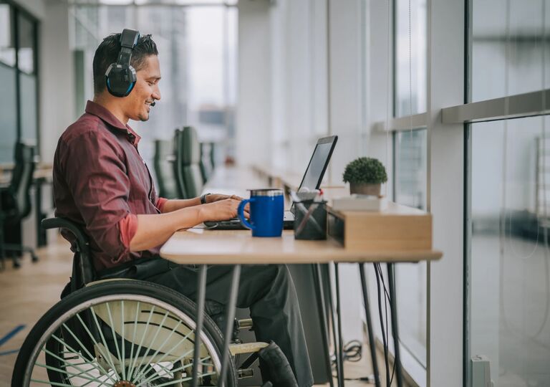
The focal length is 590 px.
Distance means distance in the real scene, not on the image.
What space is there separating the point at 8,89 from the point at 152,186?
6.29m

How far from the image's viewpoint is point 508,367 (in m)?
1.75

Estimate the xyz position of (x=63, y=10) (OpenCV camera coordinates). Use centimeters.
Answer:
(-317, -274, 887)

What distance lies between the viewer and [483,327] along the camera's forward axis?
1.90 m

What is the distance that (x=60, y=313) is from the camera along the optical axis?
4.77 ft

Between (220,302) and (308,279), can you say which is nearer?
(220,302)

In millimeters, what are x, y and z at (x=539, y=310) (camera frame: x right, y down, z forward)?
(678, 300, 1516)

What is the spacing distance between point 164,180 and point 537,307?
369cm

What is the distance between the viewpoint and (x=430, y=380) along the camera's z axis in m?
1.95

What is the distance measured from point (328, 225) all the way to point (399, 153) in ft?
4.62

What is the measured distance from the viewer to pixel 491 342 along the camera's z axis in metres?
1.84

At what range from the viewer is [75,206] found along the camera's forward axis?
5.48 feet

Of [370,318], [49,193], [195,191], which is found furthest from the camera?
[49,193]

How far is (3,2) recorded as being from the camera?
738cm

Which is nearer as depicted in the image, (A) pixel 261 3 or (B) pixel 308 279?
(B) pixel 308 279

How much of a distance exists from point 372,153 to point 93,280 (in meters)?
1.69

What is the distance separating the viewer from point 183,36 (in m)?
9.57

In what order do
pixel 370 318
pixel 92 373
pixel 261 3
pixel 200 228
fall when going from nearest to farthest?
1. pixel 370 318
2. pixel 200 228
3. pixel 92 373
4. pixel 261 3

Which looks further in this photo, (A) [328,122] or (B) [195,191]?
(B) [195,191]

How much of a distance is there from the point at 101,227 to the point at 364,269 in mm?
692

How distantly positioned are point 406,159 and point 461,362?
118 centimetres

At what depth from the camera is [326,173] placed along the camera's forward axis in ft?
11.6

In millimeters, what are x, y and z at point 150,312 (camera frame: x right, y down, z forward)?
(-315, 303, 1503)
